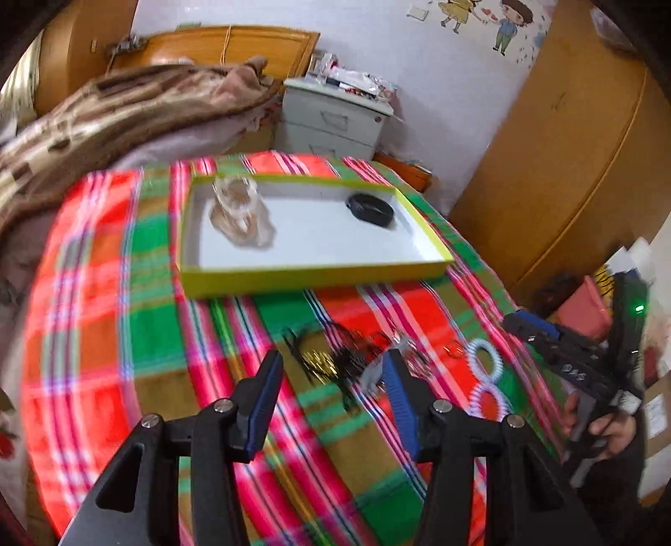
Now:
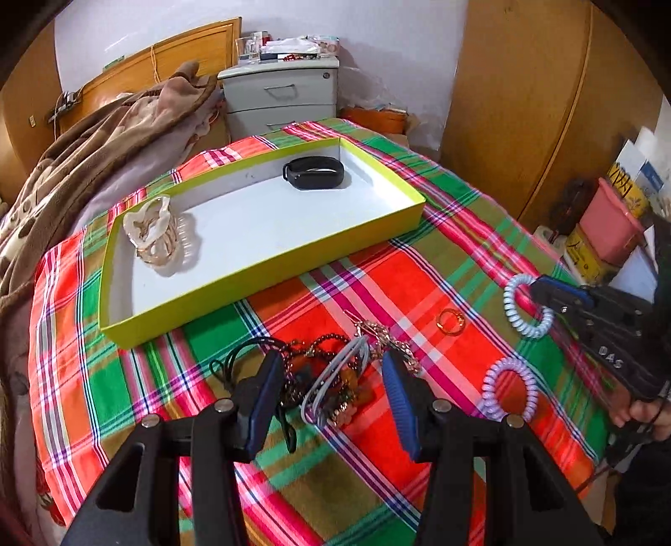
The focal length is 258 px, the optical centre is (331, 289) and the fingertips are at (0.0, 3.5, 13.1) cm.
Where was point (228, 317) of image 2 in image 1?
[297, 299]
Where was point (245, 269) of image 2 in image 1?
[316, 268]
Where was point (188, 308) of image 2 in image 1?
[261, 282]
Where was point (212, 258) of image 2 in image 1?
[285, 248]
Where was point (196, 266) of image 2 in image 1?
[270, 249]
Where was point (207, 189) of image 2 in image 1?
[280, 189]
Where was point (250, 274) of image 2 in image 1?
[318, 272]
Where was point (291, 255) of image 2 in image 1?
[350, 269]
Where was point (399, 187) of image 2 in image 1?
[434, 244]
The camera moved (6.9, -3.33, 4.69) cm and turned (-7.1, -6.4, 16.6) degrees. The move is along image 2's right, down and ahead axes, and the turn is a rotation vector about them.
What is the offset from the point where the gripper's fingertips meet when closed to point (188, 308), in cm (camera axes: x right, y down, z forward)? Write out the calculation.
Match in image 1: (261, 282)
Lens distortion: too large to triangulate
Depth by eye ≈ 15.6 cm
Right of the camera ≈ -9.7 cm
Down from the camera ≈ 1.3 cm
From the fingertips = (right, down, depth) - fingertips = (-9.7, 1.3, 15.6) - (0.0, 3.5, 13.1) = (-9.7, -2.2, 2.5) cm
Is that point where the fingertips would close? no
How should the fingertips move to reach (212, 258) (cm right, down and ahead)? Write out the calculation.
Match in image 1: (285, 248)
Lens distortion: too large to triangulate
Depth by eye ≈ 20.0 cm
Right of the camera ≈ -10.0 cm
Down from the camera ≈ -2.5 cm
From the fingertips = (right, down, depth) - fingertips = (-10.0, -2.5, 20.0) - (0.0, 3.5, 13.1) = (-10.0, -6.0, 6.9) cm
Is that point where the fingertips would close? no
